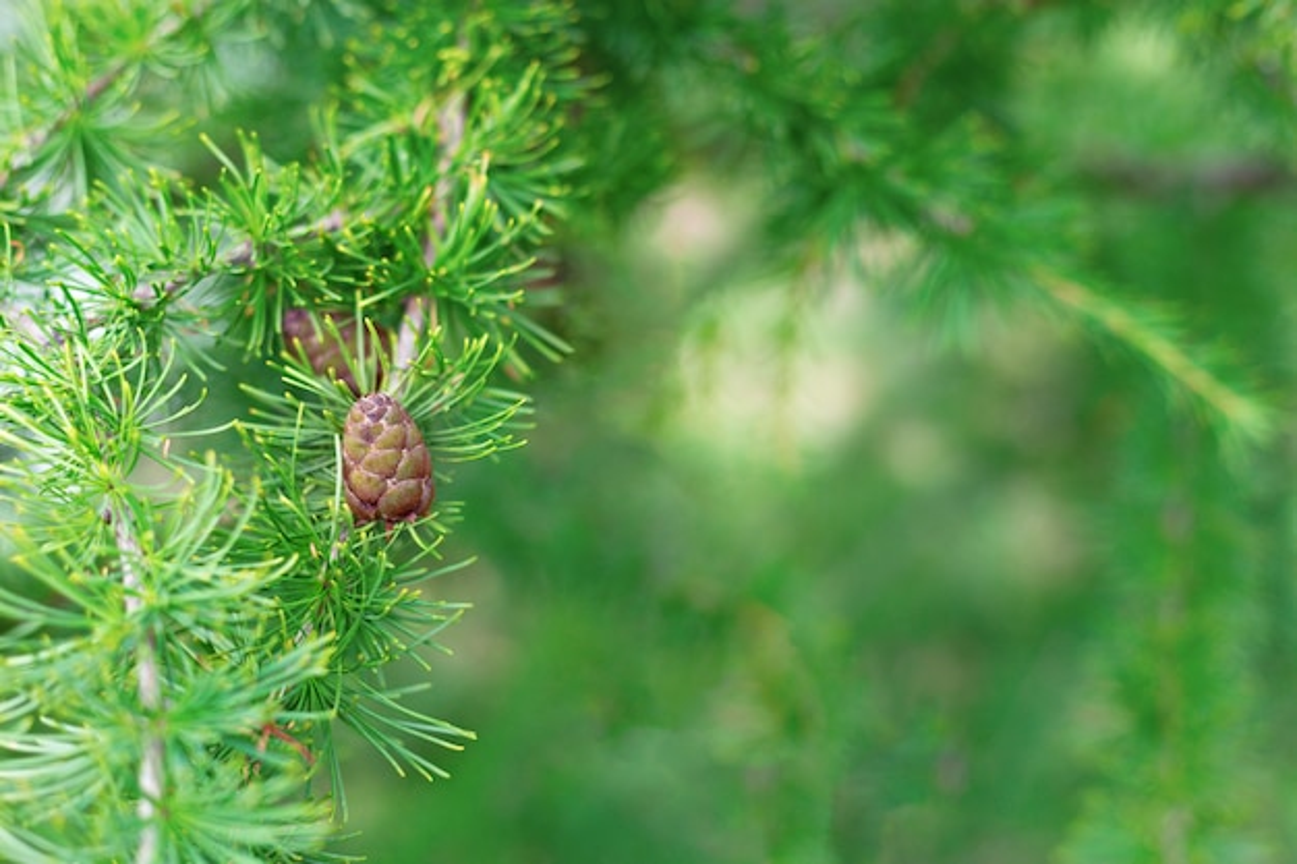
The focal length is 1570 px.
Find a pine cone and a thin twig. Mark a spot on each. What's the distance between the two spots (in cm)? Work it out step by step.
Pine cone: at (384, 463), depth ≈ 29.5 cm
Thin twig: at (429, 243), depth ≈ 34.7 cm
Difference in the image plane ≈ 4.8 cm
Depth difference = 34.7 − 29.5 = 5.2 cm
Distance = √(difference in the image plane² + depth difference²) = √(4.8² + 5.2²) = 7.1 cm
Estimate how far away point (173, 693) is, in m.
0.27
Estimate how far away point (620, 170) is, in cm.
43.7
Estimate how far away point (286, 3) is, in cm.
43.3
